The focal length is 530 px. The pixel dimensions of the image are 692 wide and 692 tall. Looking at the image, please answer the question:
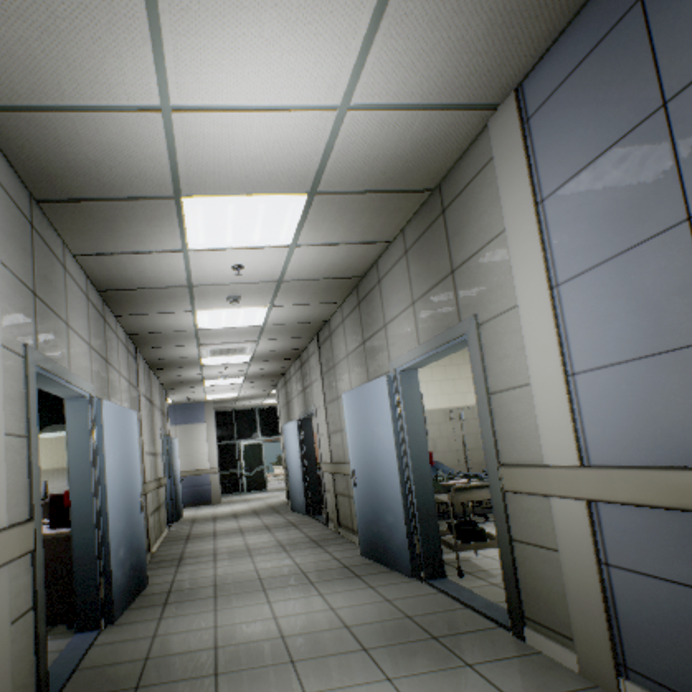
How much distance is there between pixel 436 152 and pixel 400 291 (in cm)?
164

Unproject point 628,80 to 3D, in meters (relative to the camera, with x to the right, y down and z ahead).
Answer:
(1.20, -1.14, 2.52)

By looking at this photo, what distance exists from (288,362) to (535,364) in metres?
8.48

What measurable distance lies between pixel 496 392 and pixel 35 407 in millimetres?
2986

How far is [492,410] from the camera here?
3.72 metres

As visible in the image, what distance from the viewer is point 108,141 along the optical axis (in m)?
3.08

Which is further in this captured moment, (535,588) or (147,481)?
(147,481)

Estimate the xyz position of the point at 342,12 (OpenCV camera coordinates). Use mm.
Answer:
(-32, -1487, 2494)

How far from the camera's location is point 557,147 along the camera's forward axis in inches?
117

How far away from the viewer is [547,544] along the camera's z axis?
3208mm

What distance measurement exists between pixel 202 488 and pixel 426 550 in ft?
41.0

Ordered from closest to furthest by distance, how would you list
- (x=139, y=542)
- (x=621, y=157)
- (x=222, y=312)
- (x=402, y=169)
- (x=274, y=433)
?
(x=621, y=157) → (x=402, y=169) → (x=139, y=542) → (x=222, y=312) → (x=274, y=433)

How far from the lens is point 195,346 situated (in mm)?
8631

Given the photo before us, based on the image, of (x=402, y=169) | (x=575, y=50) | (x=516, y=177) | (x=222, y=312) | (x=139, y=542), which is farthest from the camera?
(x=222, y=312)

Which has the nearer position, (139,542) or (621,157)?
(621,157)

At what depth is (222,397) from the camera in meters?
16.0

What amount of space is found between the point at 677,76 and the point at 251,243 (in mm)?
3347

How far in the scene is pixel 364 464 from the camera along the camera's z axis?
20.2 feet

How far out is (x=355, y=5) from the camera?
8.11 feet

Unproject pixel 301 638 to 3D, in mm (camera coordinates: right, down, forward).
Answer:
(-339, 2177, 3766)

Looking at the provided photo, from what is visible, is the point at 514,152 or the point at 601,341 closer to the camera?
the point at 601,341

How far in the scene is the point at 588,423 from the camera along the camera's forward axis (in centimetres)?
284

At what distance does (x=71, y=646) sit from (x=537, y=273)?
14.2ft
